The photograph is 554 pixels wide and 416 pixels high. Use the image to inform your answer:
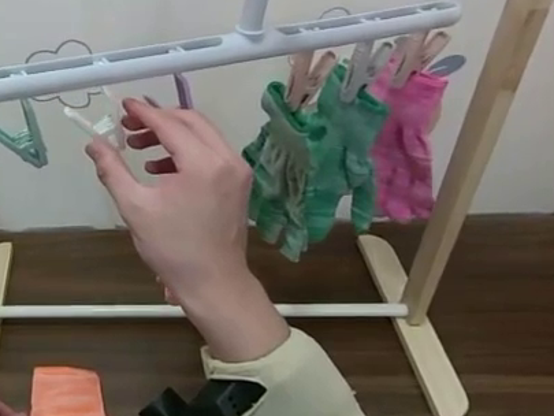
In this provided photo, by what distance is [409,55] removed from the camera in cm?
55.8

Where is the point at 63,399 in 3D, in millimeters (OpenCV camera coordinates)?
(-192, 200, 591)

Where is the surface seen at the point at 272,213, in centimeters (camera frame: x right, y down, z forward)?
(-0.5, 0.6, 61.5)

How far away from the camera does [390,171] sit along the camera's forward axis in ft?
2.124

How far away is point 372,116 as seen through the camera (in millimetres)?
548

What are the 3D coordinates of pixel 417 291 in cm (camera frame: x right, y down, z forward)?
(11.9, 8.2, 68.0)

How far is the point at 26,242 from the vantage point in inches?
28.94

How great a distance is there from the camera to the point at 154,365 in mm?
645

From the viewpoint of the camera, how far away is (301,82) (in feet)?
1.658

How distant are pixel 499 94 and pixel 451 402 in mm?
311

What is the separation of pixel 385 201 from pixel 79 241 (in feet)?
1.143

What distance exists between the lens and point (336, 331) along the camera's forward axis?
0.723 meters

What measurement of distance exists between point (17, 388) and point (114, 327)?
128 millimetres

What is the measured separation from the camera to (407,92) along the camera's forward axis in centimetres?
58.7

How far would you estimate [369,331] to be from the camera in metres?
0.718

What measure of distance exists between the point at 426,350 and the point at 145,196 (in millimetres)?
403
